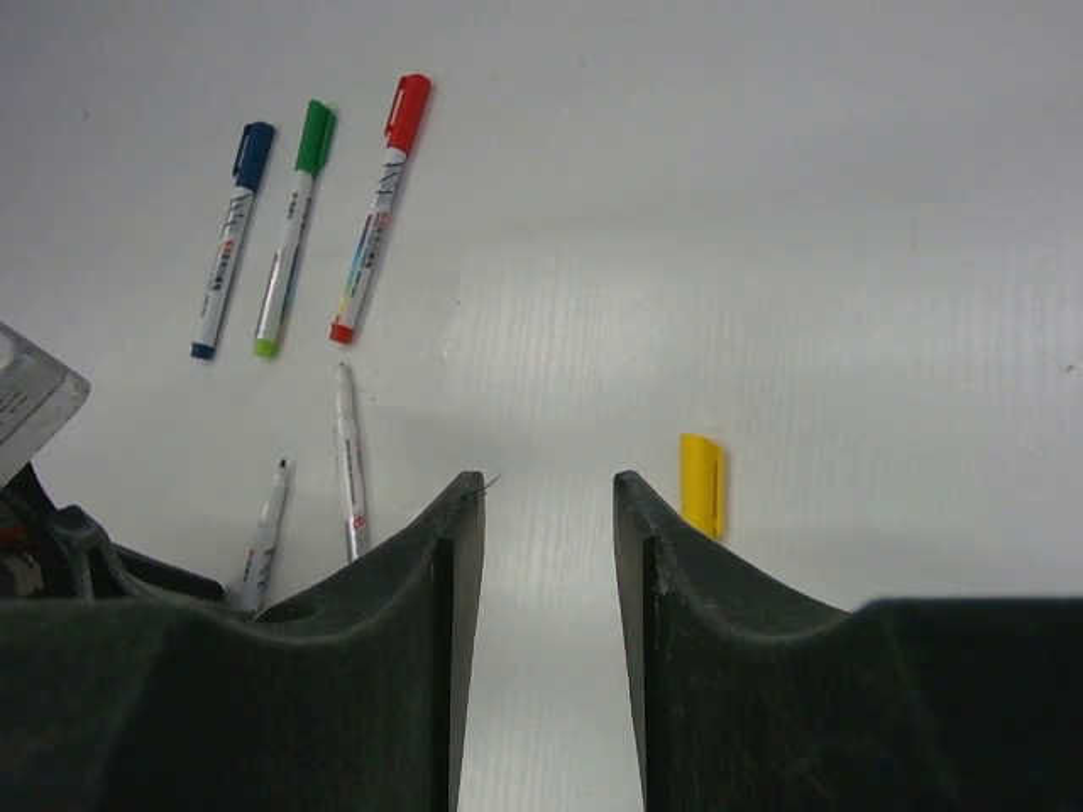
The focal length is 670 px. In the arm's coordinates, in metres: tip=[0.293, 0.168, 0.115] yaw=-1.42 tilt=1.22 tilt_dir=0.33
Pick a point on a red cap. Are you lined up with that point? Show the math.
Red cap: at (412, 93)
Going straight down, the gripper lands at: (674, 530)
Gap right in the image ≈ -0.116 m
Gap up in the image ≈ 0.218 m
Image right, in the arm's axes = (cos(yaw), sin(yaw)) = (cos(-1.42), sin(-1.42)) = (0.150, -0.989)
Image up, in the arm's axes = (-sin(yaw), cos(yaw)) = (0.989, 0.150)
Move = gap right × image right + gap up × image up = -0.116 × (0.150, -0.989) + 0.218 × (0.989, 0.150) = (0.198, 0.147) m
Goal = tip + move = (0.293, 0.168) + (0.198, 0.147) = (0.491, 0.315) m
Distance to move = √(0.198² + 0.147²) = 0.247 m
Lined up (within 0.02 m)? 0.247 ≥ 0.02, so no
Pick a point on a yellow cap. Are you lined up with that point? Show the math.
Yellow cap: at (701, 455)
Going straight down, the gripper lands at: (674, 530)
Gap right in the image ≈ 0.014 m
Gap up in the image ≈ 0.023 m
Image right, in the arm's axes = (cos(yaw), sin(yaw)) = (cos(-1.42), sin(-1.42)) = (0.150, -0.989)
Image up, in the arm's axes = (-sin(yaw), cos(yaw)) = (0.989, 0.150)
Move = gap right × image right + gap up × image up = 0.014 × (0.150, -0.989) + 0.023 × (0.989, 0.150) = (0.025, -0.010) m
Goal = tip + move = (0.293, 0.168) + (0.025, -0.010) = (0.318, 0.158) m
Distance to move = √(0.025² + (-0.010)²) = 0.027 m
Lined up (within 0.02 m)? 0.027 ≥ 0.02, so no
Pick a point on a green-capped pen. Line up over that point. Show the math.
Green-capped pen: at (313, 148)
Going straight down, the gripper lands at: (674, 530)
Gap right in the image ≈ -0.181 m
Gap up in the image ≈ 0.210 m
Image right, in the arm's axes = (cos(yaw), sin(yaw)) = (cos(-1.42), sin(-1.42)) = (0.150, -0.989)
Image up, in the arm's axes = (-sin(yaw), cos(yaw)) = (0.989, 0.150)
Move = gap right × image right + gap up × image up = -0.181 × (0.150, -0.989) + 0.210 × (0.989, 0.150) = (0.181, 0.211) m
Goal = tip + move = (0.293, 0.168) + (0.181, 0.211) = (0.474, 0.379) m
Distance to move = √(0.181² + 0.211²) = 0.278 m
Lined up already (within 0.02 m)? 0.278 ≥ 0.02, so no
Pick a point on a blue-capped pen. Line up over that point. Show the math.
Blue-capped pen: at (258, 136)
Going straight down, the gripper lands at: (674, 530)
Gap right in the image ≈ -0.223 m
Gap up in the image ≈ 0.230 m
Image right, in the arm's axes = (cos(yaw), sin(yaw)) = (cos(-1.42), sin(-1.42)) = (0.150, -0.989)
Image up, in the arm's axes = (-sin(yaw), cos(yaw)) = (0.989, 0.150)
Move = gap right × image right + gap up × image up = -0.223 × (0.150, -0.989) + 0.230 × (0.989, 0.150) = (0.194, 0.255) m
Goal = tip + move = (0.293, 0.168) + (0.194, 0.255) = (0.487, 0.423) m
Distance to move = √(0.194² + 0.255²) = 0.320 m
Lined up already (within 0.02 m)? 0.320 ≥ 0.02, so no
